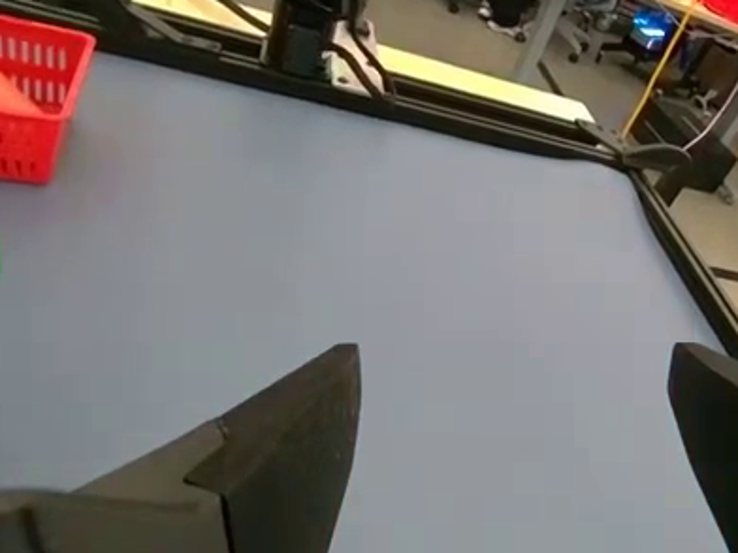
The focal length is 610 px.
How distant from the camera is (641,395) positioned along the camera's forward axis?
15.59 inches

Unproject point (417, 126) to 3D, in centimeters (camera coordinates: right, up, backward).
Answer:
(4.8, 14.6, -59.1)

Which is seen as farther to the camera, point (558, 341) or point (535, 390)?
point (558, 341)

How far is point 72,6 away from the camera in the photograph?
1.732 ft

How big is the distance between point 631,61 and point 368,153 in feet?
12.159

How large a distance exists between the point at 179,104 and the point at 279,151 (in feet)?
0.290

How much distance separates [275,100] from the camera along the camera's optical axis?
55.4 centimetres

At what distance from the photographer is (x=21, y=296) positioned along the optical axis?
13.16 inches

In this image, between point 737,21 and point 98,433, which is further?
point 737,21

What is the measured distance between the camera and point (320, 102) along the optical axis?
0.568 meters

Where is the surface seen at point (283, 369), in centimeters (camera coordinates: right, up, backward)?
(-4.5, -5.0, -34.0)

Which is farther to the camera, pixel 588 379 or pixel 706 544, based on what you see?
pixel 588 379

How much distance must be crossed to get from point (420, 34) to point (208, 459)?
3059 millimetres

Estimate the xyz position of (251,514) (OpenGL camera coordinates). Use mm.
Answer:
(-12, -25, -66)

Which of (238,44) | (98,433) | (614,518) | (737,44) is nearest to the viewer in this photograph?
(98,433)

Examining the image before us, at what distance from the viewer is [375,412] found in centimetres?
33.4

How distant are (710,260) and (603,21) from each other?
1.846 metres

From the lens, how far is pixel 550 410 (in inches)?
14.40

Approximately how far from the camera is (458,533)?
293 mm

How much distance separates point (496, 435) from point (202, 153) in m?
0.292

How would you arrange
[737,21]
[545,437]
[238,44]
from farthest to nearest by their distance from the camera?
[737,21]
[238,44]
[545,437]

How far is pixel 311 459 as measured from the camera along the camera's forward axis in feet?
0.267

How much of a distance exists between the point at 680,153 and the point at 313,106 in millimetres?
391
